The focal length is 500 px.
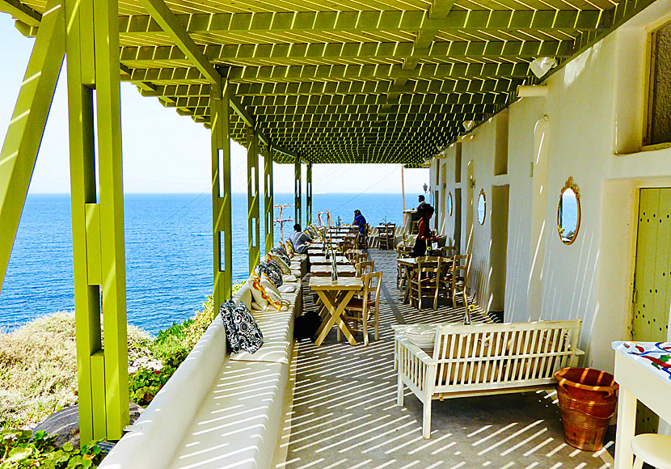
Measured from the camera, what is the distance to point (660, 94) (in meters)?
3.78

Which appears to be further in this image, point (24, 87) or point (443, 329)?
point (443, 329)

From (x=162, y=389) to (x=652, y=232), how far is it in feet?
12.1

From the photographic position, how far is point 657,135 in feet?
12.5

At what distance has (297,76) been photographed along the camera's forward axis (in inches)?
230

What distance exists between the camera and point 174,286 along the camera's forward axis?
99.1ft

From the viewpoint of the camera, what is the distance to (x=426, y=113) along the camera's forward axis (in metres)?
8.17

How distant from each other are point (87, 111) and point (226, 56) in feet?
8.94

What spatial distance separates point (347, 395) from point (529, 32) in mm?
3844

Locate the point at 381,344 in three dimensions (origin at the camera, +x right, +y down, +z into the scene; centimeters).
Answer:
(60, 143, 659)

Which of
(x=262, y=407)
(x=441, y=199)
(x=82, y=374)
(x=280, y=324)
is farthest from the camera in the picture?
(x=441, y=199)

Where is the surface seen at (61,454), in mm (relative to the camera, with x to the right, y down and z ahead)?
(-1239, 994, 2277)

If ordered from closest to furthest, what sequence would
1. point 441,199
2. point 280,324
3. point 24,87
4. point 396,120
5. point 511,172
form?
point 24,87, point 280,324, point 511,172, point 396,120, point 441,199

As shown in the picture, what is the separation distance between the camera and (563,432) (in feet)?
13.5

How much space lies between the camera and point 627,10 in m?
3.73

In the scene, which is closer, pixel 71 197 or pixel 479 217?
pixel 71 197

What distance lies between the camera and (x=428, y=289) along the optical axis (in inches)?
380

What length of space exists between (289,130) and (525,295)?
647 centimetres

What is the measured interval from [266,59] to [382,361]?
3577 millimetres

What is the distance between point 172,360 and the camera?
4.15m

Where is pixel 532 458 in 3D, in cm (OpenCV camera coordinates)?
(144, 164, 369)

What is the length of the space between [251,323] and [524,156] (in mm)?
3888

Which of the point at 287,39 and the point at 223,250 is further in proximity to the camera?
the point at 223,250
